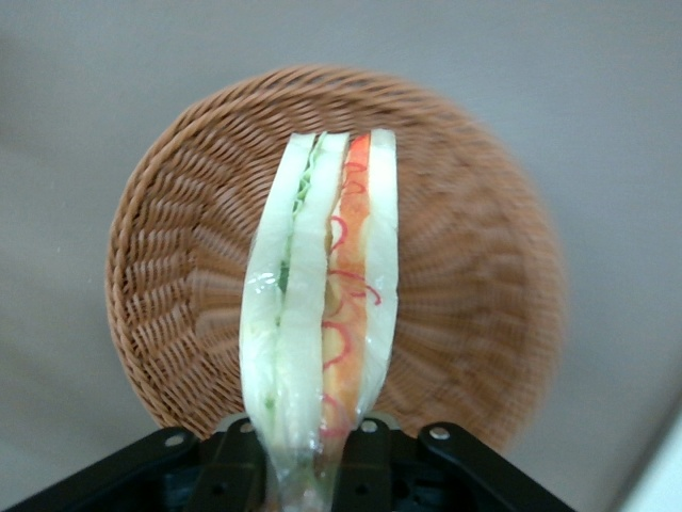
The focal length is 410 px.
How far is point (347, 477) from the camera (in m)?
0.09
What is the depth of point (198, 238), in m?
0.31
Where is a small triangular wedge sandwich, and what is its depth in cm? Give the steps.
Pixel: (320, 309)
Opposite edges: (240, 320), (395, 320)
Span in pixels = 395 - 240 = 155 px
Actual span: about 4.9 cm
Distance from the camera = focal length * actual span / span in pixels = 410 * 4.9 / 155 = 13.0 cm
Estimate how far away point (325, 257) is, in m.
0.14
